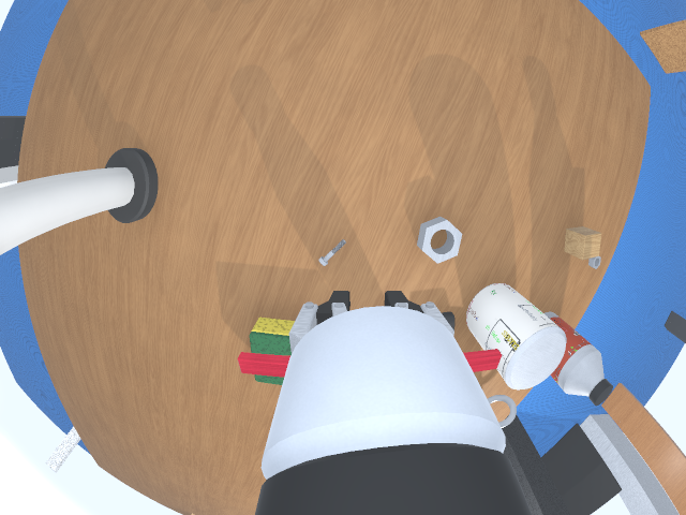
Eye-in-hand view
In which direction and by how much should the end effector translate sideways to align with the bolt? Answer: 28 millimetres to the left
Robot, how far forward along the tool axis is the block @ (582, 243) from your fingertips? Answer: approximately 89 millimetres
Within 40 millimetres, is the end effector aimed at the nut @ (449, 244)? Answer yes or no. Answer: no
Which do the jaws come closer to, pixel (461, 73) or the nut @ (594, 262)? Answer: pixel (461, 73)
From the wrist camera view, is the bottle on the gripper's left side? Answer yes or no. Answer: no
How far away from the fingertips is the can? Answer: approximately 150 millimetres
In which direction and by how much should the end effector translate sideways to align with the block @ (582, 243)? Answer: 270 millimetres to the right
